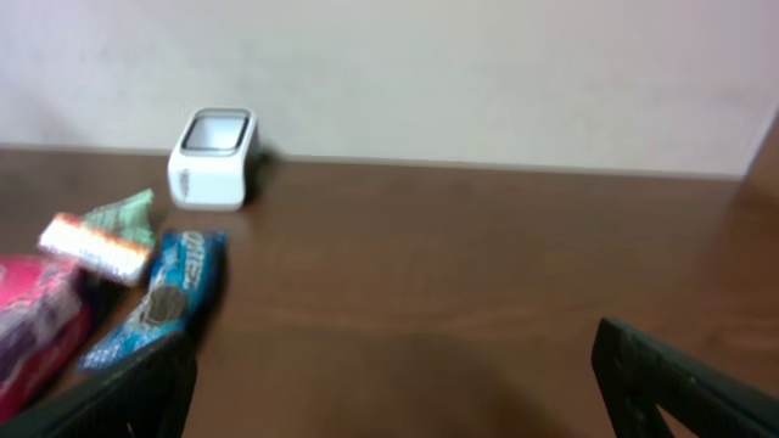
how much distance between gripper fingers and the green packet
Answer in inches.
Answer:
15.5 inches
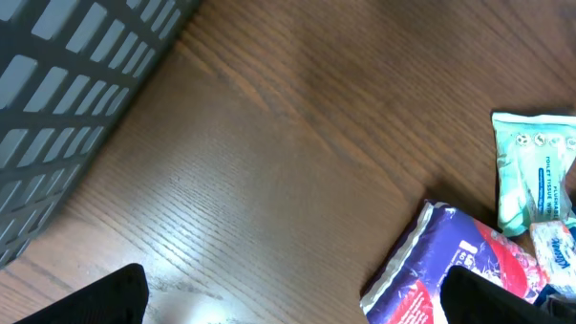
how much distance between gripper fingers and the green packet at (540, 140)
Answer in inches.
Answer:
12.4 inches
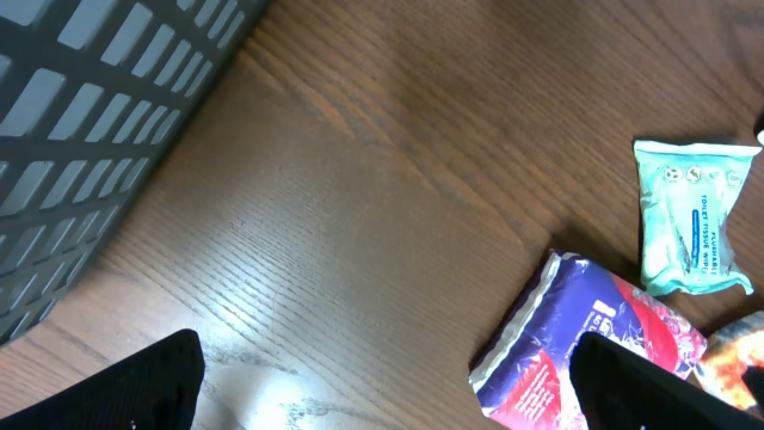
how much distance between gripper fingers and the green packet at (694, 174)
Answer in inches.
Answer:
12.9 inches
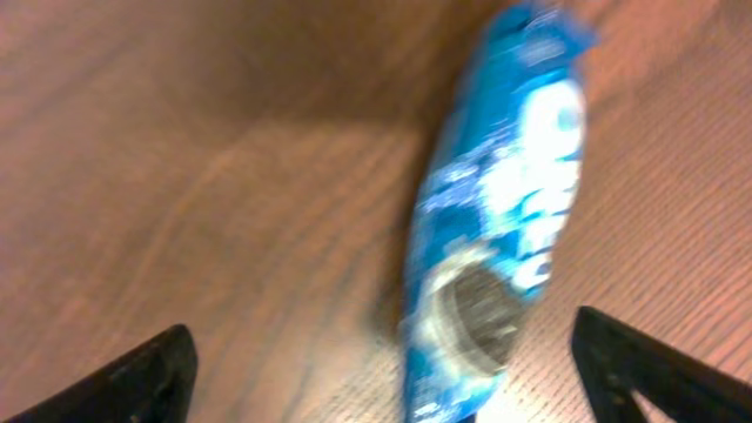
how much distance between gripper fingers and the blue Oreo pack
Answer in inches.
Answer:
3.4 inches
